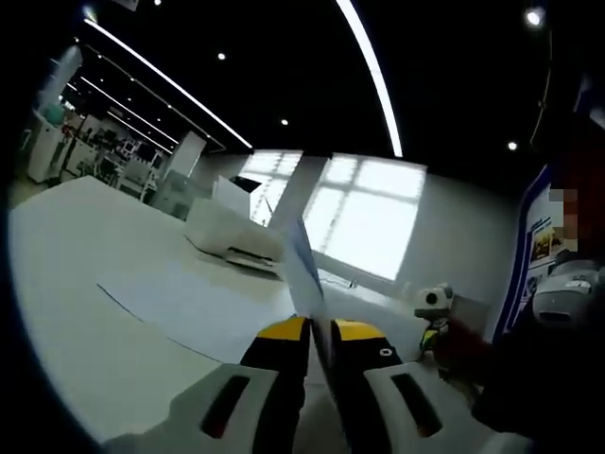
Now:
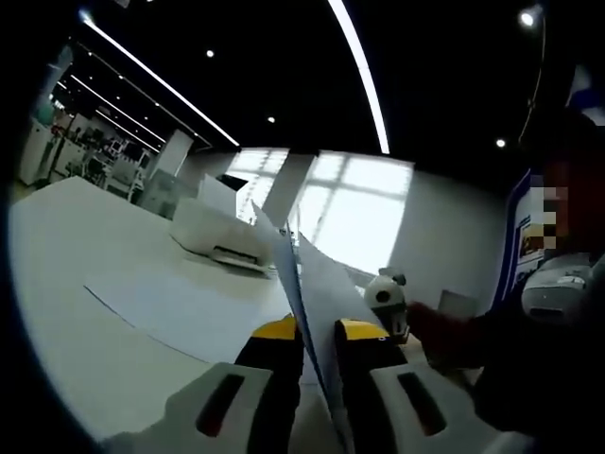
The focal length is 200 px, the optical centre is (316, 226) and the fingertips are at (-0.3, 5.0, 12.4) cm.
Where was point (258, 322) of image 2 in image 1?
[264, 322]
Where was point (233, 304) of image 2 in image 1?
[246, 304]
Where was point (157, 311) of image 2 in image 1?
[170, 311]
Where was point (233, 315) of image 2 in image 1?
[246, 315]
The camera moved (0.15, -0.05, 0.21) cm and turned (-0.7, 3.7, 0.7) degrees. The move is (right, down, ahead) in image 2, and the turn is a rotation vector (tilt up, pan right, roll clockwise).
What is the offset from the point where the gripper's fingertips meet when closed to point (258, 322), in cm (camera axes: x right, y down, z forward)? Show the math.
Same point in image 1: (264, 322)
Lens distortion: too large to triangulate
Depth by eye ≈ 28.4 cm
Right of the camera ≈ -9.3 cm
Down from the camera ≈ 15.3 cm
Offset = (right, down, depth) - fingertips = (-9.3, 15.3, 28.4) - (-0.3, 5.0, 12.4) = (-9.0, 10.3, 16.0) cm
Is that point where the fingertips would close? no
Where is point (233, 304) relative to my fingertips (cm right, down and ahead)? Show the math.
Same point in image 1: (246, 304)
Lens distortion: too large to triangulate
Depth by eye ≈ 31.1 cm
Right of the camera ≈ -14.5 cm
Down from the camera ≈ 13.6 cm
Offset = (right, down, depth) - fingertips = (-14.5, 13.6, 31.1) - (-0.3, 5.0, 12.4) = (-14.2, 8.6, 18.7) cm
Is that point where the fingertips would close? no
